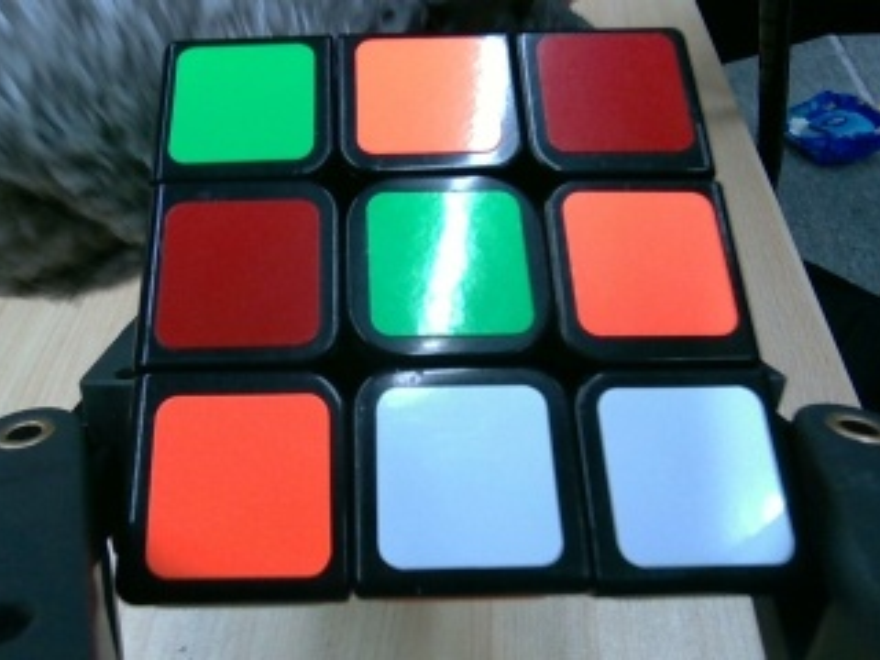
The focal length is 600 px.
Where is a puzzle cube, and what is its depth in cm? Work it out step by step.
Pixel: (455, 309)
Opposite edges: (138, 323), (746, 307)
Size in the image = sqrt((746 - 138)^2 + (323 - 307)^2) = 608 px
True size: about 7.4 cm
Depth = focal length * true size / size in the image = 600 * 7.4 / 608 = 7.3 cm
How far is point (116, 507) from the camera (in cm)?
7.3
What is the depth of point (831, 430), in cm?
6.8
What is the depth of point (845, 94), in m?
1.231
